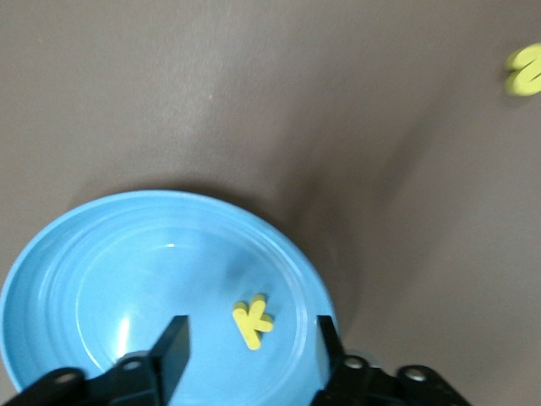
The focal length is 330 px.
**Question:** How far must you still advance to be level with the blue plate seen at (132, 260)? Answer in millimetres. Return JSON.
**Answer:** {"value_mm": 34}

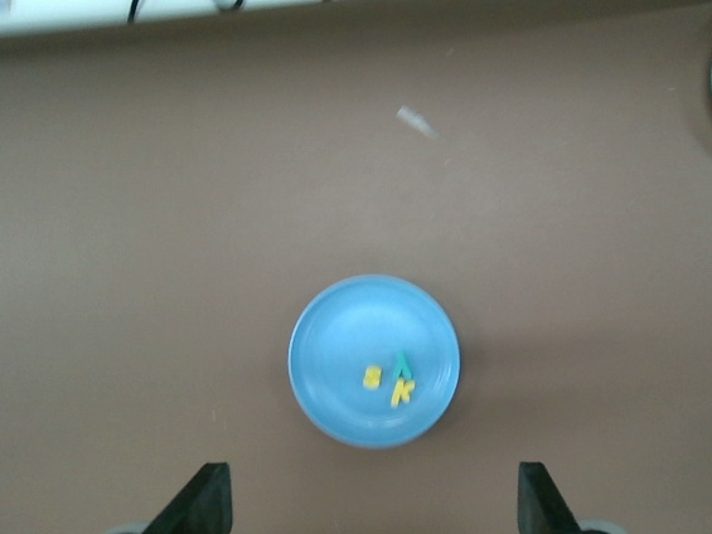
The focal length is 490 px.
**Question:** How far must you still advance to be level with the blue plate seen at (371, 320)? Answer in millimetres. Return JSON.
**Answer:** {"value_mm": 413}

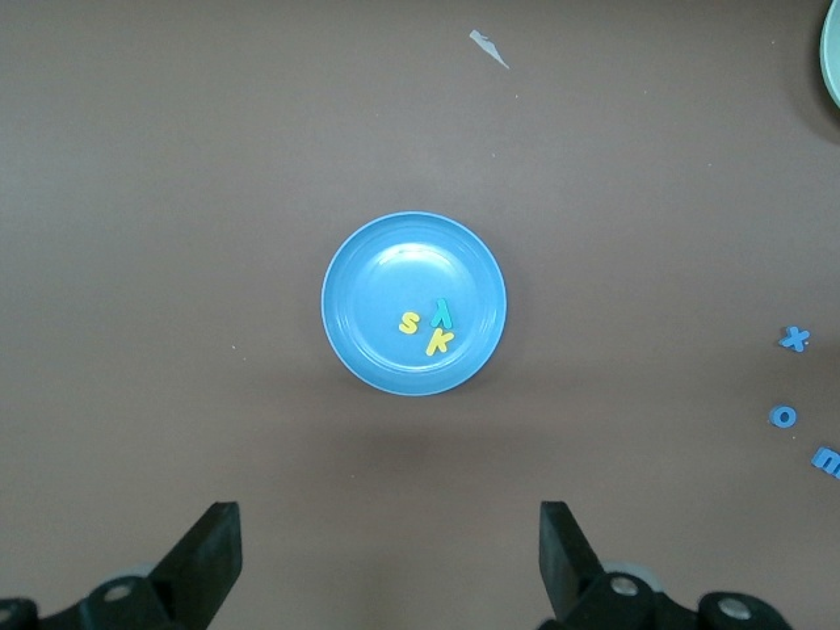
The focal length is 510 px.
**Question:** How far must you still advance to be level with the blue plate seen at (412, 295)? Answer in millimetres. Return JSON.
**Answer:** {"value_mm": 401}

